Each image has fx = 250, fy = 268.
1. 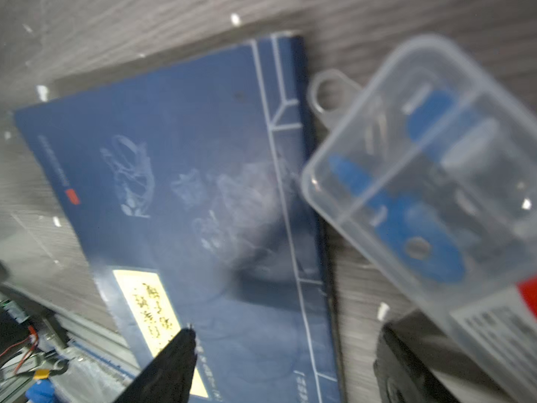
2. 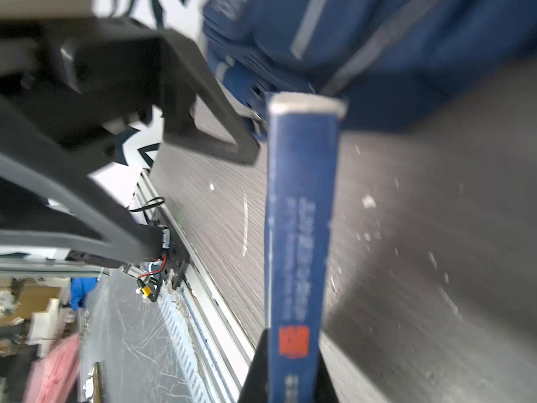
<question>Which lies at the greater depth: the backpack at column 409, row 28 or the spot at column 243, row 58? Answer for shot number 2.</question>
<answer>the spot at column 243, row 58</answer>
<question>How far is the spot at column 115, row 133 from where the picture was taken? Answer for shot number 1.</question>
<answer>9.8 centimetres</answer>
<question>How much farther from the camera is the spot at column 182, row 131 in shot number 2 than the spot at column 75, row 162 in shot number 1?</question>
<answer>4.1 centimetres</answer>
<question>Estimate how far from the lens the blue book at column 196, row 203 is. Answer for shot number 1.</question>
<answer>9.4 centimetres</answer>
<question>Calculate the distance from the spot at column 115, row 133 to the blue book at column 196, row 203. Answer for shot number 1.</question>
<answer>3.9 centimetres</answer>
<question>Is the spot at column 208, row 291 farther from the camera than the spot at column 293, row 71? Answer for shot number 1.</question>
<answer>yes</answer>
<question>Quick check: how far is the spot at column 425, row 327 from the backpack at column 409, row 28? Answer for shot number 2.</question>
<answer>18.2 centimetres</answer>
